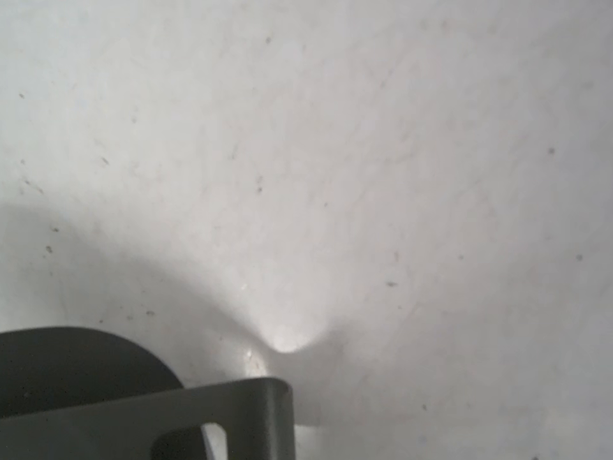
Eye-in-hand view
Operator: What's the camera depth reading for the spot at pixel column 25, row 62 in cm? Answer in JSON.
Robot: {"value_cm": 9.7}
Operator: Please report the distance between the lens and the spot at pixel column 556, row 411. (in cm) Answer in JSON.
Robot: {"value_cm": 8.1}
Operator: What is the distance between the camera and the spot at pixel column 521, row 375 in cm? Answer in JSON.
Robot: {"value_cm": 8.1}
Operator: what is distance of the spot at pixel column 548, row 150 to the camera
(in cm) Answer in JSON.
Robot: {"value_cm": 7.3}
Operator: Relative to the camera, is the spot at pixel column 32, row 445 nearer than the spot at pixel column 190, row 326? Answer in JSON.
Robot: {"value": true}
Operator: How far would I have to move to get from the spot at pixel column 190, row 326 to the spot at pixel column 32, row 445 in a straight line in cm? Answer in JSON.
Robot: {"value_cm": 3.7}
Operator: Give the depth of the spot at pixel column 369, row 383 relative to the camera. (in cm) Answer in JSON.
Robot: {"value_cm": 9.0}
